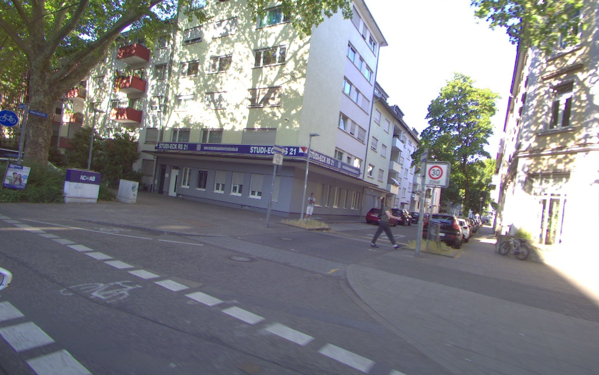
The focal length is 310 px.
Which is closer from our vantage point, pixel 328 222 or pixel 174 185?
pixel 328 222

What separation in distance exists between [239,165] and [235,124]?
125 inches

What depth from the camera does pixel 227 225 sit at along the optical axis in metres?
12.8

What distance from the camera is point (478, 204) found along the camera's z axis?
1778 inches

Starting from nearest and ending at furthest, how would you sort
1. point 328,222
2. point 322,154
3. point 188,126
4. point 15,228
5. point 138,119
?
point 15,228, point 322,154, point 328,222, point 188,126, point 138,119

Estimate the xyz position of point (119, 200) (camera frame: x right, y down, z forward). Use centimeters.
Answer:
(-904, 21, 1538)

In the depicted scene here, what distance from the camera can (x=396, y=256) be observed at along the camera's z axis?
393 inches

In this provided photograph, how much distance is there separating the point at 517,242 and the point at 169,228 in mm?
14353

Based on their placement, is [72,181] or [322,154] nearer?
[72,181]

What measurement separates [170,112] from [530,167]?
2586 centimetres

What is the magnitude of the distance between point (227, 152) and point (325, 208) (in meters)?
8.23

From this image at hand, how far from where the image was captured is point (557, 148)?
13485 mm

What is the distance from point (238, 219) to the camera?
15.1 meters

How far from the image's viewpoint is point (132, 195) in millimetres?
15014

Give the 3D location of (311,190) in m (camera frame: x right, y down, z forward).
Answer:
(0.76, -0.37, 21.48)

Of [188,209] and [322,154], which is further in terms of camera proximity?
[322,154]

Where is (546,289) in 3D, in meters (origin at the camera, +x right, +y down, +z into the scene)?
(6.07, 2.23, 7.63)

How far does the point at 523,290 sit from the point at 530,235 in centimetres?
856

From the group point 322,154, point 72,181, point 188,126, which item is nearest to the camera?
point 72,181

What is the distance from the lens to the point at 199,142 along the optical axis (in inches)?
966

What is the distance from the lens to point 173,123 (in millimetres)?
26259

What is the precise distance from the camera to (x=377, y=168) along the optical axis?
34034 mm

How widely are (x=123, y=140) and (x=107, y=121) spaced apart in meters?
9.47
